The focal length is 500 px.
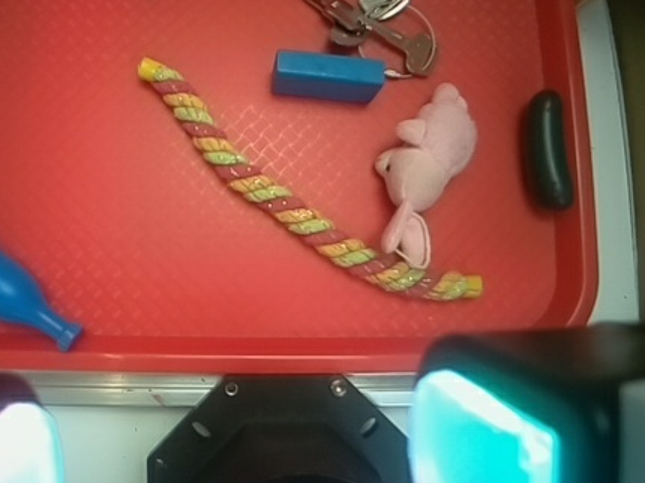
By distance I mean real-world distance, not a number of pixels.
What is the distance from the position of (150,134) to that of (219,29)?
0.260 ft

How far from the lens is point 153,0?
292 millimetres

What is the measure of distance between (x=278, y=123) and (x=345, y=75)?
0.049 m

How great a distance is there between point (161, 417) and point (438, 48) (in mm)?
283

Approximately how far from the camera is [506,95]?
32.7 centimetres

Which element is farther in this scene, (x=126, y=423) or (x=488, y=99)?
(x=488, y=99)

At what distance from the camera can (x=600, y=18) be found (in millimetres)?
348

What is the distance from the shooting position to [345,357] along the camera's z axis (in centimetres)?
28.4

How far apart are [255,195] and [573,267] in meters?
0.196

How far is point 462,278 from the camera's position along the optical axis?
0.986 feet

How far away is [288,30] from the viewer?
0.305m

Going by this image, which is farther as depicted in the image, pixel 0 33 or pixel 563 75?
pixel 563 75

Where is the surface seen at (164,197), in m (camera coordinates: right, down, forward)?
(-0.093, -0.026, 0.285)

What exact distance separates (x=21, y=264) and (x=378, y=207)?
0.216 meters

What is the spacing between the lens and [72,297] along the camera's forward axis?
271 mm

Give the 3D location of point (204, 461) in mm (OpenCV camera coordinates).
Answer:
(-60, 115, 252)

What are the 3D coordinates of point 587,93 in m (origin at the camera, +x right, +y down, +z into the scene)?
(0.175, -0.097, 0.343)

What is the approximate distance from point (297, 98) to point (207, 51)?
0.063 metres

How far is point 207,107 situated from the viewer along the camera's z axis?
0.293 m

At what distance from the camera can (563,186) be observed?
30.4 cm
